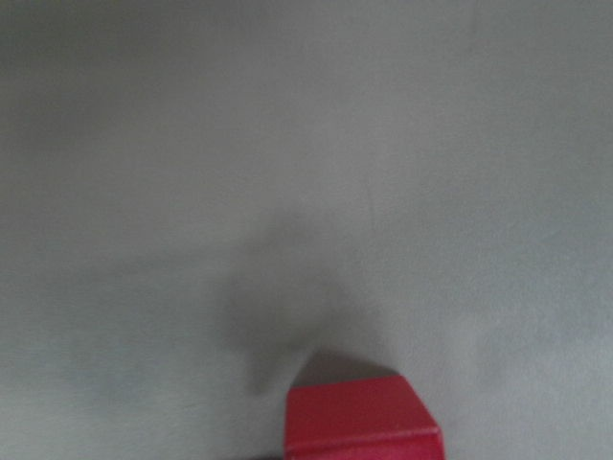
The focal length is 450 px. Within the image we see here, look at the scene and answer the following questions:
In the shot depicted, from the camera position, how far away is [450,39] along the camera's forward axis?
219 mm

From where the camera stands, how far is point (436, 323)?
0.228 metres

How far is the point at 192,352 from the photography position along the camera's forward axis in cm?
22.8

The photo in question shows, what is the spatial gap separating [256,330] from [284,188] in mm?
74

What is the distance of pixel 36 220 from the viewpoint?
8.77 inches

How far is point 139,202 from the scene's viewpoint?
8.76 inches

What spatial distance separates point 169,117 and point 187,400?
14.4cm

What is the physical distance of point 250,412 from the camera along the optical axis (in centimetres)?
23.0

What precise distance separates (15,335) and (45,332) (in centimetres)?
1.6

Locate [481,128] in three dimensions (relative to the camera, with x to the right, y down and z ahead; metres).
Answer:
(0.087, -0.052, 0.221)

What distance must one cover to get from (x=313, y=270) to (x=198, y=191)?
0.070 m

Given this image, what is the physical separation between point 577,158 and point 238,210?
171 millimetres

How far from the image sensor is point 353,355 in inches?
9.00

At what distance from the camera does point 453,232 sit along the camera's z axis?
225 millimetres

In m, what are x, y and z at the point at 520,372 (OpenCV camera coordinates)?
(0.110, 0.072, 0.229)

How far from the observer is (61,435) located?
23.1 cm

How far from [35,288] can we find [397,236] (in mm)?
184

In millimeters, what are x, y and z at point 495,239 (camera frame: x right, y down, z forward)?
(95, 3, 225)
